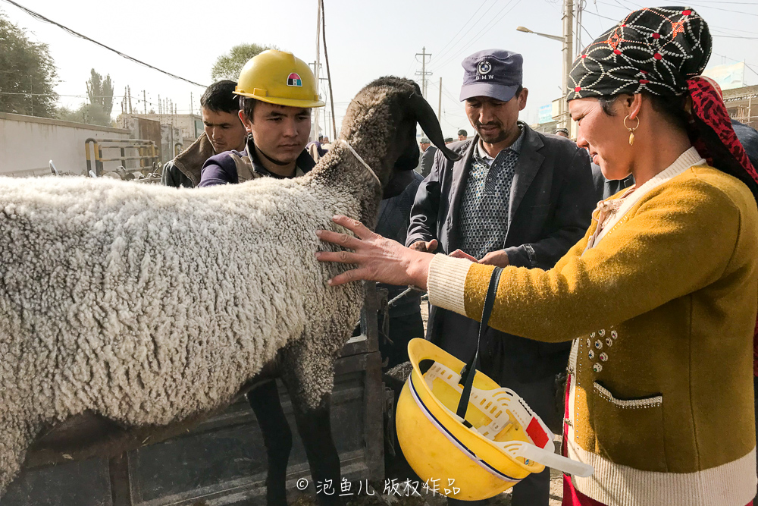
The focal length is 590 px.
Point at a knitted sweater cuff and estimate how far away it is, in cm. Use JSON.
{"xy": [448, 282], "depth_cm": 106.6}
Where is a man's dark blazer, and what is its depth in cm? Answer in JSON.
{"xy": [528, 229], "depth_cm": 173.4}
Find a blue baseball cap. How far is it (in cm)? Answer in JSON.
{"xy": [492, 74], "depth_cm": 173.5}
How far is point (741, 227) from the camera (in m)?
0.954
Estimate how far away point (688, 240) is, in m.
0.937
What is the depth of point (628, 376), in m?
1.055
